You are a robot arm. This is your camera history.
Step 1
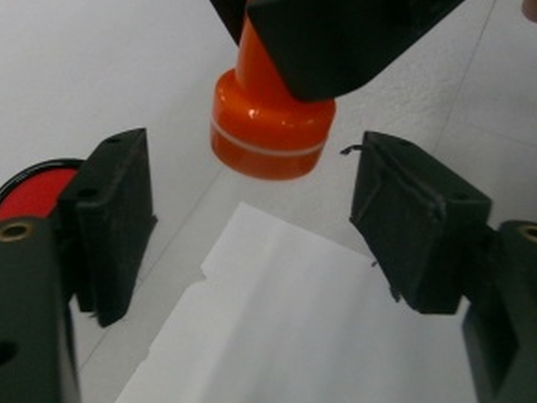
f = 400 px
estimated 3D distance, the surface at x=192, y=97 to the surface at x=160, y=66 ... 38 millimetres
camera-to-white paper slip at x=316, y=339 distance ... 163 millimetres
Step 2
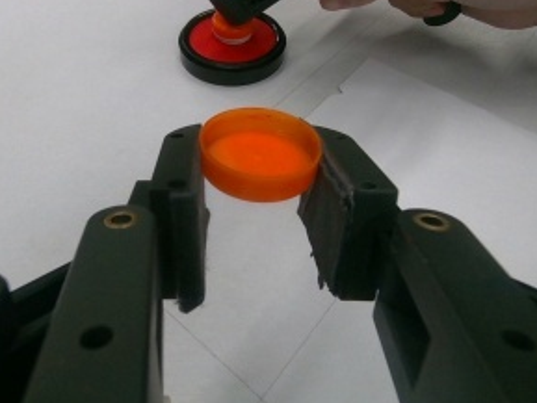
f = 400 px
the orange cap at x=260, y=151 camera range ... 113 millimetres
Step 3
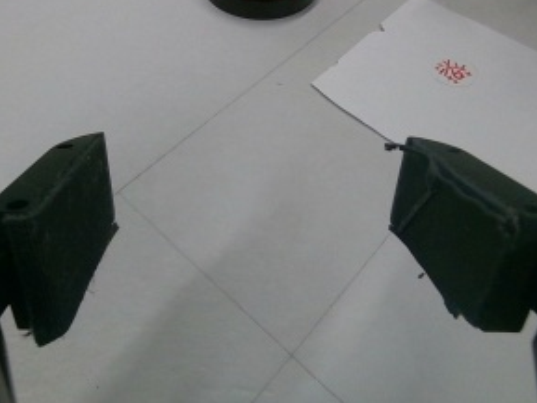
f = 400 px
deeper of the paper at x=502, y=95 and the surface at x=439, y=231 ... the paper at x=502, y=95
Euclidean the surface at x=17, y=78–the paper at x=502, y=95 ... 238 millimetres
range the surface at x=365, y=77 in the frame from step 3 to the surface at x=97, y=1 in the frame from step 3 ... 156 millimetres
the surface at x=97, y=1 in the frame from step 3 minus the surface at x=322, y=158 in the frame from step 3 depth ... 43 millimetres
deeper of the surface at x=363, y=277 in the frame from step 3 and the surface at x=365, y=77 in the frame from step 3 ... the surface at x=365, y=77 in the frame from step 3
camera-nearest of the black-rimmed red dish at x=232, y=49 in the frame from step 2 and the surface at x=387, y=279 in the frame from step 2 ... the surface at x=387, y=279 in the frame from step 2
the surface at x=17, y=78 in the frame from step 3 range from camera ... 186 millimetres
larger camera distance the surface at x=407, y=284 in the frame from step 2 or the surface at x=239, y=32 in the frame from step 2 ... the surface at x=239, y=32 in the frame from step 2
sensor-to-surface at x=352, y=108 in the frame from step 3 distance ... 194 millimetres
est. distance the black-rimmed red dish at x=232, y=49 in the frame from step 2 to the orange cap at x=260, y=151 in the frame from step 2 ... 160 millimetres
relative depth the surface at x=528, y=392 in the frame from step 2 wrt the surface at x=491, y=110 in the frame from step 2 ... -202 millimetres
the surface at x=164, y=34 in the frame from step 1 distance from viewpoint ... 270 millimetres
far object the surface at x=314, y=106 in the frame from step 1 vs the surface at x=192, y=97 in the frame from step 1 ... the surface at x=192, y=97 in the frame from step 1
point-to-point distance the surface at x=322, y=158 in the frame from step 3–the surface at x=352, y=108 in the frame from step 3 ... 34 millimetres
